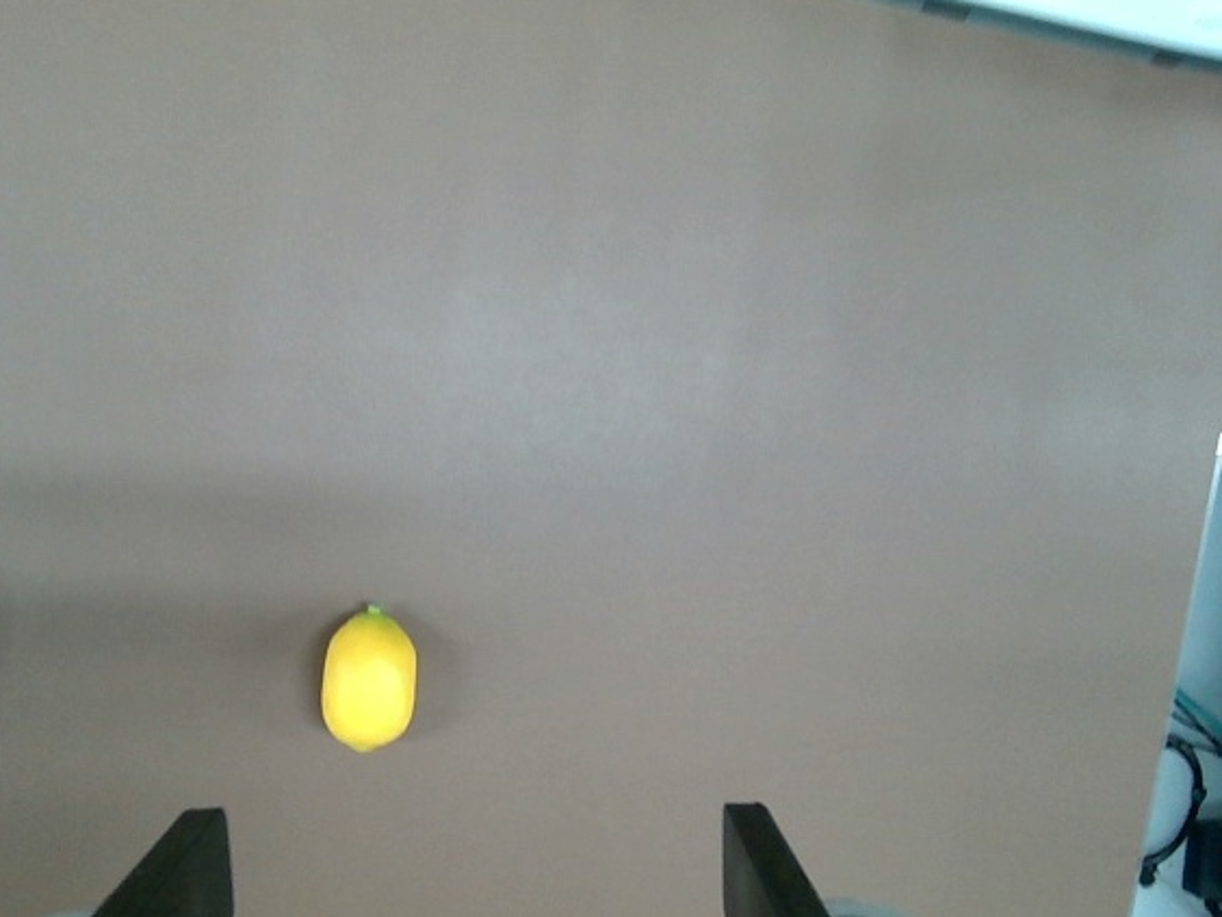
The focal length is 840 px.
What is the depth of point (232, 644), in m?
0.557
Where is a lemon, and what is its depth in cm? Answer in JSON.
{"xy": [371, 657], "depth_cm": 51.8}
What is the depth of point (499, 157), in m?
0.551
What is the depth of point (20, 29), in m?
0.498
